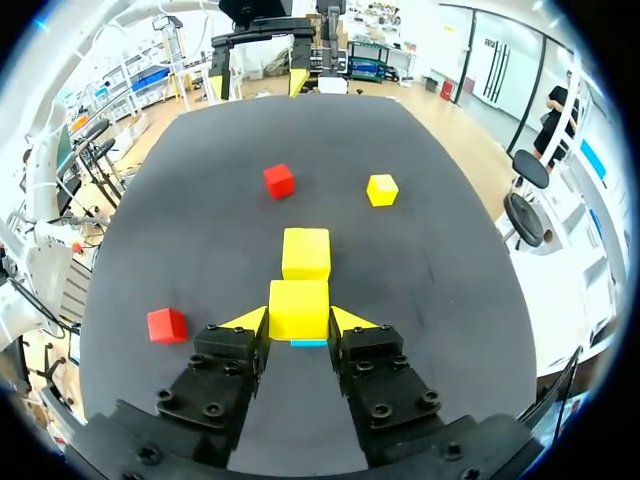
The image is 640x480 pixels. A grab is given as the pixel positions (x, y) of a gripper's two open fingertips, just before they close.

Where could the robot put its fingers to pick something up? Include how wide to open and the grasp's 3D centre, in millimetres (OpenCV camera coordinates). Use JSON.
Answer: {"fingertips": [[355, 185], [404, 203]], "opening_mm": 73, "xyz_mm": [102, -53, 274]}

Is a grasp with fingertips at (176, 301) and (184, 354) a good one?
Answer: Yes

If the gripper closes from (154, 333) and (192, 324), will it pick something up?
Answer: Yes

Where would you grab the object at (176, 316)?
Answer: [[175, 308], [183, 348]]

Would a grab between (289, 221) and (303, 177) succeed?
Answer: No

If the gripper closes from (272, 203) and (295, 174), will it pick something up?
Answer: Yes

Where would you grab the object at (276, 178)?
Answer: [[261, 192], [297, 179]]

